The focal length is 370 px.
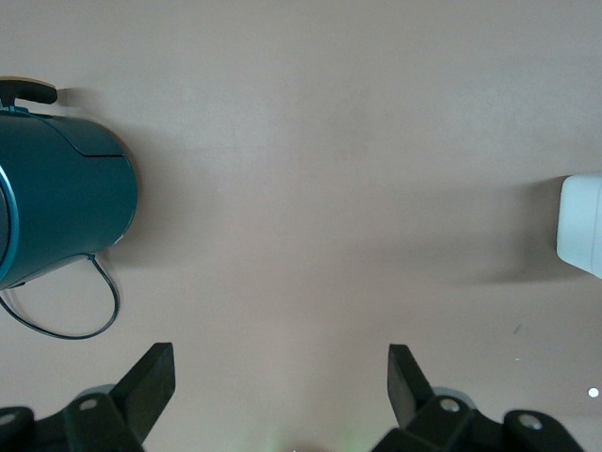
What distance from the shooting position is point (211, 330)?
0.662 meters

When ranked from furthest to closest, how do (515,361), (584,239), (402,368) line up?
(515,361) > (584,239) > (402,368)

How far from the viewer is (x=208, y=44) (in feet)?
1.867

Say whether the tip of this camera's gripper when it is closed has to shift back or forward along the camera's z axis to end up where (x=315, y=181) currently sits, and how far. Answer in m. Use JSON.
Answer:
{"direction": "forward", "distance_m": 0.438}

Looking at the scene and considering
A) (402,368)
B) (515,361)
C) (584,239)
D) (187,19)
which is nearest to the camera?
(402,368)

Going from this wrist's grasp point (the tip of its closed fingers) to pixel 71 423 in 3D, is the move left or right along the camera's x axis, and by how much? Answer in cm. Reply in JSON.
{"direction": "left", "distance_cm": 5.2}

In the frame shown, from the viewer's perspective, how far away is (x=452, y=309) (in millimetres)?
632

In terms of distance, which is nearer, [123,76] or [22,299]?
[123,76]

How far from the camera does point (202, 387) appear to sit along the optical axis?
685 mm

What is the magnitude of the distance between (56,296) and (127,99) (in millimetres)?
379

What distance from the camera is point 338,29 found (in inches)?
21.89

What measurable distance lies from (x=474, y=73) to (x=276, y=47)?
31.0 centimetres

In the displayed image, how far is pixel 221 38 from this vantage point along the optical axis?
1.858 feet

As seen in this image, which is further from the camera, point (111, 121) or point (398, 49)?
point (111, 121)

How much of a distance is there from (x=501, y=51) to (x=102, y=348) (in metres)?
0.851

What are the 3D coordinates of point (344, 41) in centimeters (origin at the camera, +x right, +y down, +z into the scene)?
(6.3, -29.0, 55.9)

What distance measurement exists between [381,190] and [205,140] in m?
0.300

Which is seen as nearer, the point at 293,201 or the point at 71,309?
the point at 293,201

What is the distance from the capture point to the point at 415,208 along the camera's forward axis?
60.2 cm

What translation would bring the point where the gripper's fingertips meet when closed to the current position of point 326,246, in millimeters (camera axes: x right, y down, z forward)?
(49, -35, 457)

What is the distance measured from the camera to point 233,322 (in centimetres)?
65.7

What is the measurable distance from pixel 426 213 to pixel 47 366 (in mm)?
758

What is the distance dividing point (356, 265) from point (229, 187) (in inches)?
9.90

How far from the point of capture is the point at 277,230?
621mm

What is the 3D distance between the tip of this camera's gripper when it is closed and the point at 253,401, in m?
0.589

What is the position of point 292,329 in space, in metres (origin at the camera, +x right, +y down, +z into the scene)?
(-0.021, 0.177, 0.653)

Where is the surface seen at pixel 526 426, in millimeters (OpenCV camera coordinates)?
(59, 52, 96)
